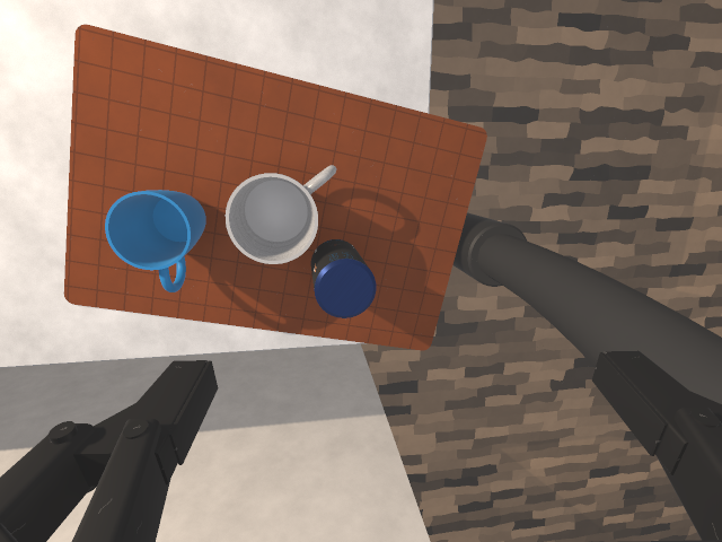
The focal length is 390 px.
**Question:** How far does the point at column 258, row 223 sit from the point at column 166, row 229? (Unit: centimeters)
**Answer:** 11.1 cm.

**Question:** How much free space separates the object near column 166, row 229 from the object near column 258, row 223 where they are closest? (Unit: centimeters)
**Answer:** 3.2 cm.

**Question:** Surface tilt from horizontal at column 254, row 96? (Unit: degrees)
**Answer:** 0°.

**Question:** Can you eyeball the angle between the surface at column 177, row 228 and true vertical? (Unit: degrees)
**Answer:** 90°.

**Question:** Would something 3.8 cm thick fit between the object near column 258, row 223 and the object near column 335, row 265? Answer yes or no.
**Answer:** No.

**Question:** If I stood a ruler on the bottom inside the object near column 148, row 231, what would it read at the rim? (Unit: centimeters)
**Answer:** 10.1 cm.

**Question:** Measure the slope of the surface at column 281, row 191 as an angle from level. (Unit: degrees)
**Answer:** 0°.

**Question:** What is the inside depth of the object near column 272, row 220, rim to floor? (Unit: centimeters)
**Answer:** 8.2 cm.

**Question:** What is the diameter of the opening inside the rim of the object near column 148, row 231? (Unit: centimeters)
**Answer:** 7.2 cm.

